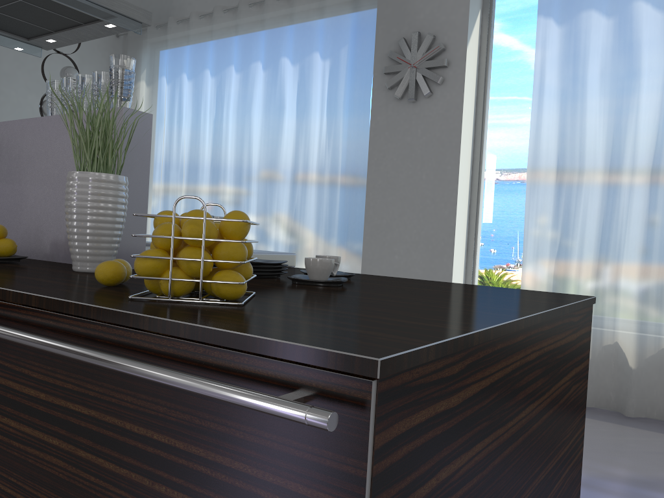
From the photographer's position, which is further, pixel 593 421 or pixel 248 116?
pixel 248 116

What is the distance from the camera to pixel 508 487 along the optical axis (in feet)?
3.34

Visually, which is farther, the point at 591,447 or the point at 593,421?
the point at 593,421

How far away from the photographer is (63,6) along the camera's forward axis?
112 inches

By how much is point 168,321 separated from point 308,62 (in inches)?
176

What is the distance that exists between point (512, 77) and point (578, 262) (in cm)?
142

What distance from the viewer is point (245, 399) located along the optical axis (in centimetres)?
62

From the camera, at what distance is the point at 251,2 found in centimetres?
526

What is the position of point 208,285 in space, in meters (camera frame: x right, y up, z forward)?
(-0.22, -0.06, 1.00)

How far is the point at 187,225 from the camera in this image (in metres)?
0.95

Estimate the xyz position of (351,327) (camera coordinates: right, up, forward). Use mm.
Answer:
(26, -106, 777)

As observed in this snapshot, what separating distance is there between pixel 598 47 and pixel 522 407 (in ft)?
10.7

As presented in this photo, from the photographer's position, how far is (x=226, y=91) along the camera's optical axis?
5.45 metres

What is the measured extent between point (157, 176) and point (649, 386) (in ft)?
15.6

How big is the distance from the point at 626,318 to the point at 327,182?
242cm

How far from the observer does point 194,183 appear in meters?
5.64

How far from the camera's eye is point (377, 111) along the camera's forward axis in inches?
174

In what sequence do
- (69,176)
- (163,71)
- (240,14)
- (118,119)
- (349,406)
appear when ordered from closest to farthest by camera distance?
(349,406) → (69,176) → (118,119) → (240,14) → (163,71)

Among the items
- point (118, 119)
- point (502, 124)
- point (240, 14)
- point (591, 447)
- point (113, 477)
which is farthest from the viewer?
point (240, 14)

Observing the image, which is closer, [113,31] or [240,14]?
[113,31]

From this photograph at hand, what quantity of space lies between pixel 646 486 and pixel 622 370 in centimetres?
120

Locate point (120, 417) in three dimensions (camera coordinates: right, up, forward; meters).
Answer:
(-0.30, -0.24, 0.81)

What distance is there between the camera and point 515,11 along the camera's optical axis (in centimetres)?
413
